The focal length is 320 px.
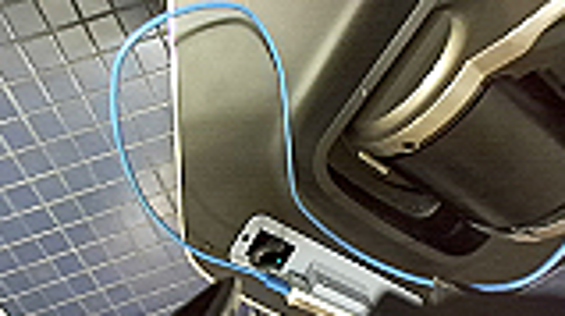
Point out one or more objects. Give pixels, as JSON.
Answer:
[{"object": "thin blue cable", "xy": [126, 154]}]

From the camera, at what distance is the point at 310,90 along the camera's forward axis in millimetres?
262

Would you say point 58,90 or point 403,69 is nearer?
point 403,69

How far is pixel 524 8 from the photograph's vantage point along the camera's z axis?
0.173m

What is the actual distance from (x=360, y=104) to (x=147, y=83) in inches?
17.13

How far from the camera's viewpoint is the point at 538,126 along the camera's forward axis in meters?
0.210

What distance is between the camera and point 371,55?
0.802 feet

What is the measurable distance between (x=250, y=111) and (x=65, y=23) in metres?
0.450

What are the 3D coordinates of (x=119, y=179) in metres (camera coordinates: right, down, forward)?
(-0.311, 0.041, 0.598)

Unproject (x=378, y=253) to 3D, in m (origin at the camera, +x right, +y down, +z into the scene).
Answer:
(0.096, 0.096, 0.314)

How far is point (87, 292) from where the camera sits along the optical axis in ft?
2.189

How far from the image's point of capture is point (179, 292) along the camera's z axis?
2.309 ft

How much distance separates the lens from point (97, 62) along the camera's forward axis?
53.6 cm

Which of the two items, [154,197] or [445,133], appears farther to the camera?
[154,197]

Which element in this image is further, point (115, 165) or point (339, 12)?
point (115, 165)

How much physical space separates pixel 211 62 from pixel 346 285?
237 millimetres

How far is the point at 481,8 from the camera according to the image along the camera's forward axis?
0.197m

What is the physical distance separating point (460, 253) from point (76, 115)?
0.617 metres
